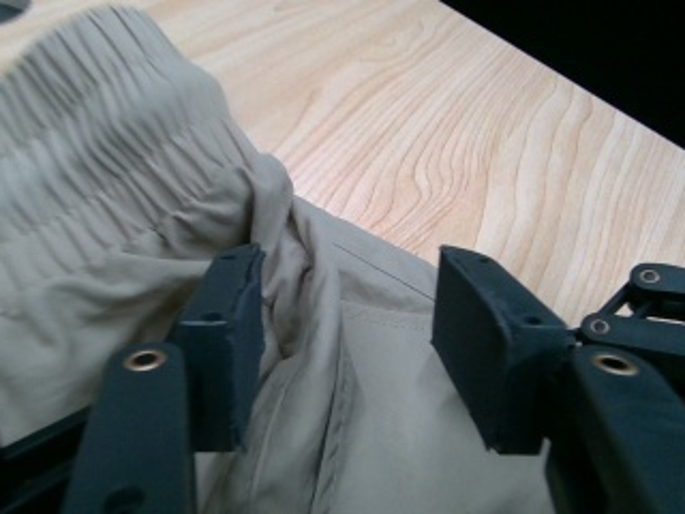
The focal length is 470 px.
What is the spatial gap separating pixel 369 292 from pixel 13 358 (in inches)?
4.74

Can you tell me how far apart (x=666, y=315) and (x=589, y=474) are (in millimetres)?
116

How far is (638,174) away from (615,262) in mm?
83

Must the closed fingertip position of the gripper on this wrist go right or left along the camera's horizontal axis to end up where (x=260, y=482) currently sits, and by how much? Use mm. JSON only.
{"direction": "left", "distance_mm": 22}

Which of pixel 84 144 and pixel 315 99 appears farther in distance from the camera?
pixel 315 99

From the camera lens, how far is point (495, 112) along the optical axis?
285 millimetres

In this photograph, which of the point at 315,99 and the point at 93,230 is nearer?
the point at 93,230

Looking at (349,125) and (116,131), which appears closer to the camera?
(116,131)

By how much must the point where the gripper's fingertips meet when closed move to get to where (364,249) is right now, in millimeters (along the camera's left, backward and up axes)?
(-9, -76, 11)

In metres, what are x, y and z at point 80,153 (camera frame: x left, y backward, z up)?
(0.098, -0.165, 0.039)

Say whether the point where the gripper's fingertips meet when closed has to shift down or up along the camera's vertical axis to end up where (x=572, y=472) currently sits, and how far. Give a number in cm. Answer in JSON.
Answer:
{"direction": "down", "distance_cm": 2.2}

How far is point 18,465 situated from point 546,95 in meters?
0.34

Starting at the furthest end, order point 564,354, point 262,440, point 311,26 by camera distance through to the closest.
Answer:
point 311,26 > point 262,440 > point 564,354

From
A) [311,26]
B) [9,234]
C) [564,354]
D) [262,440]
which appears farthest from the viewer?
[311,26]

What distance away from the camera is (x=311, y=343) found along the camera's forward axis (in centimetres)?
15.7

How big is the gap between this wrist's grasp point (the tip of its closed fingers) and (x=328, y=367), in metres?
0.05

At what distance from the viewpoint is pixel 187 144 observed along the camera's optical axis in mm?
163

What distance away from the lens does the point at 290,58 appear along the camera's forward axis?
25.7 centimetres

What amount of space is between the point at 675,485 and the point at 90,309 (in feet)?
0.50

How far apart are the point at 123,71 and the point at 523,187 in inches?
7.85

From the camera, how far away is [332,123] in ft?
0.78

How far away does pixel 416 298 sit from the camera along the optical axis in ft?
0.61

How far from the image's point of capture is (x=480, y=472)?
0.500ft

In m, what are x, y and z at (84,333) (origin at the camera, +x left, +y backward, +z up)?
(0.082, -0.142, -0.024)

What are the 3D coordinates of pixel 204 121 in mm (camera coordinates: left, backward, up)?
(51, -167, 50)

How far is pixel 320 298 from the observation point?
165 mm

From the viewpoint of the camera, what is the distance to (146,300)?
0.505 feet
